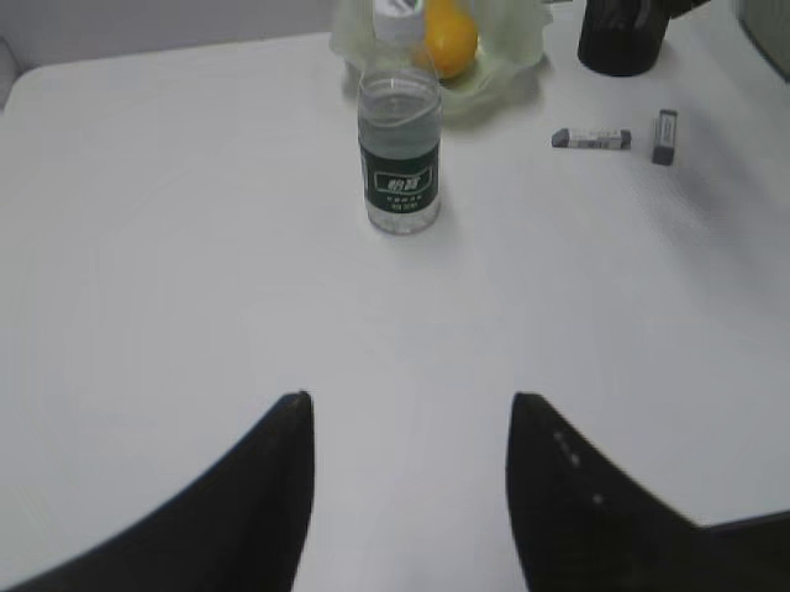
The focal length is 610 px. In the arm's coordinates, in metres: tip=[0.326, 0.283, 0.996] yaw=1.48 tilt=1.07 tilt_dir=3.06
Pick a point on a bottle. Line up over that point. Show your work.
Bottle: at (401, 151)
Going straight down, the gripper lands: below the picture
Offset right in the picture ≈ -0.004 m
Offset up in the picture ≈ 0.282 m
Picture right, in the arm's axes = (cos(yaw), sin(yaw)) = (cos(1.48), sin(1.48)) = (0.091, 0.996)
Picture up, in the arm's axes = (-sin(yaw), cos(yaw)) = (-0.996, 0.091)
Move = offset right × picture right + offset up × picture up = -0.004 × (0.091, 0.996) + 0.282 × (-0.996, 0.091) = (-0.281, 0.022) m
New position = tip + move = (0.326, 0.283) + (-0.281, 0.022) = (0.045, 0.305) m
Length of the move = √((-0.281)² + 0.022²) = 0.282 m
Lined up before moving (within 0.02 m)? 0.282 ≥ 0.02, so no
